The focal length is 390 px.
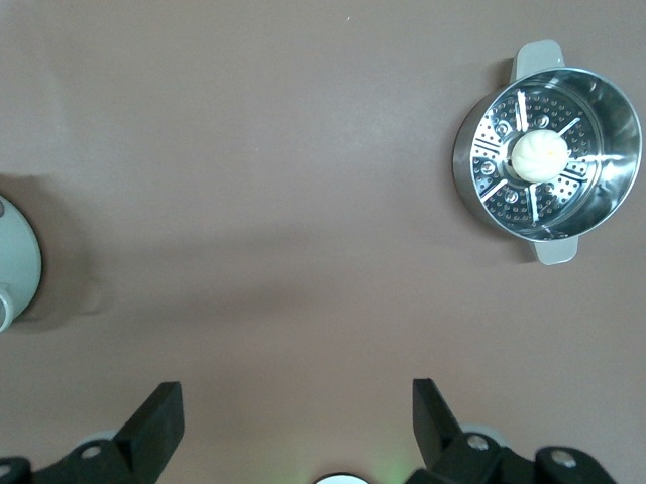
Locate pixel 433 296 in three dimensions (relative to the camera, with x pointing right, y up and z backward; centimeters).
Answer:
(18.0, -8.9, -64.8)

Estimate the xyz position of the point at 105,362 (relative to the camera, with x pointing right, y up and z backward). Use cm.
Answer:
(-38.1, -20.7, -67.2)

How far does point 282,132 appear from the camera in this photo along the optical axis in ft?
1.97

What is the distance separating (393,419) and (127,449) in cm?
65.4

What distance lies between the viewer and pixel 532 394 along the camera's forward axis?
679 millimetres

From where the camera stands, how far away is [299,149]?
60.6 centimetres

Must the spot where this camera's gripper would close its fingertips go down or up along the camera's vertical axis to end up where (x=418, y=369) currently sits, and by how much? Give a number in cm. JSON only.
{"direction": "down", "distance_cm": 15.7}

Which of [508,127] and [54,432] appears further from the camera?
[54,432]

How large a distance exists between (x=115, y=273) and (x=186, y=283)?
4.67 inches

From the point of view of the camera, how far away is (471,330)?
2.158 ft

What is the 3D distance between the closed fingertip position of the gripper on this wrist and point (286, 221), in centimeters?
47.5

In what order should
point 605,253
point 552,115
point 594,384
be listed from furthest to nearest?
point 594,384
point 605,253
point 552,115

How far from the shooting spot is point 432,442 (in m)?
0.12

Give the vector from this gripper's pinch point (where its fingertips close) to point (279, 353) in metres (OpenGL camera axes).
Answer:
(-0.068, -0.128, -0.503)

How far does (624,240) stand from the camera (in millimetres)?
629

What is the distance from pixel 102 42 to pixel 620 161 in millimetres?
773

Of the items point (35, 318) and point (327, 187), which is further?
point (35, 318)

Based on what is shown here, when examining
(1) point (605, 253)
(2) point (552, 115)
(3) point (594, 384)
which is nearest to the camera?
(2) point (552, 115)

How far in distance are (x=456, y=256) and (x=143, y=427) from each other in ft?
1.92

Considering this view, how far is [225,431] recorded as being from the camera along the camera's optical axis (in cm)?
69.4

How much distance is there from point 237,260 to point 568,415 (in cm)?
64.0

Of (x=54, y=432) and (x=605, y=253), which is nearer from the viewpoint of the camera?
(x=605, y=253)

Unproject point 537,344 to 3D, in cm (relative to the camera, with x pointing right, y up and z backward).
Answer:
(36.2, -17.2, -66.2)

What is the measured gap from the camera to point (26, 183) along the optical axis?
618 mm

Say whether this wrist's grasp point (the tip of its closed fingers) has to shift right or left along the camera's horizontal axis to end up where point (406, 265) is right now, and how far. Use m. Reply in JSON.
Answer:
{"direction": "right", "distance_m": 0.143}

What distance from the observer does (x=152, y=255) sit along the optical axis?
638mm

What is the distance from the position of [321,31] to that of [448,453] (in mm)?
601
